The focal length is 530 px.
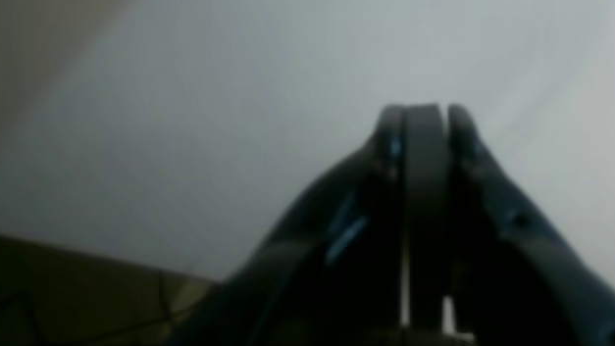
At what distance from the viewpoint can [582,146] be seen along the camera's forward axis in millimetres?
184

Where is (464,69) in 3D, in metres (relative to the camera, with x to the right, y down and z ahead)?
(0.066, -0.044, 0.216)

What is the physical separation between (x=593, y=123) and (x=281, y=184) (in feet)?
0.426

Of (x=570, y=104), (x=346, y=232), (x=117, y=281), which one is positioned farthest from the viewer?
(x=117, y=281)

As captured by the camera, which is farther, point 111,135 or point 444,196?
point 111,135

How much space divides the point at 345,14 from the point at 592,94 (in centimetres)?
12.0

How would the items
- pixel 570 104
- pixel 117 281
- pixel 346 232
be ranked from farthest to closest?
pixel 117 281, pixel 570 104, pixel 346 232

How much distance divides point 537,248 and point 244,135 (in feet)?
0.637

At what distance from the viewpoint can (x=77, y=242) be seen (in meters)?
0.271

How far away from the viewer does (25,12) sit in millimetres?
353

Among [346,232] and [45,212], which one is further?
[45,212]

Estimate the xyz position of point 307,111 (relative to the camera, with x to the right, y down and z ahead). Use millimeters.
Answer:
(1, -28, 243)

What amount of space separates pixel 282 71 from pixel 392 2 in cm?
6.0

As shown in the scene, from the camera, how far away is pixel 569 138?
0.188m

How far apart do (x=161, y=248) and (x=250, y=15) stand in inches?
4.73

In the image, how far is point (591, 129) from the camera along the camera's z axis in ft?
0.607

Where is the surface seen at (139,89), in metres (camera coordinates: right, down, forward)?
(-0.081, -0.042, 0.290)

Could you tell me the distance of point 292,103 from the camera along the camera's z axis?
0.248 meters

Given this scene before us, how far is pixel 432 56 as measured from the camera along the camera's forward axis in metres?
0.225

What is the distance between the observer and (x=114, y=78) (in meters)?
0.301

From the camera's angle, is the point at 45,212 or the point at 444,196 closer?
the point at 444,196

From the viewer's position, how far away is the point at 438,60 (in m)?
0.223

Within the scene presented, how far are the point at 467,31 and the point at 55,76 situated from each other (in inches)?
8.80
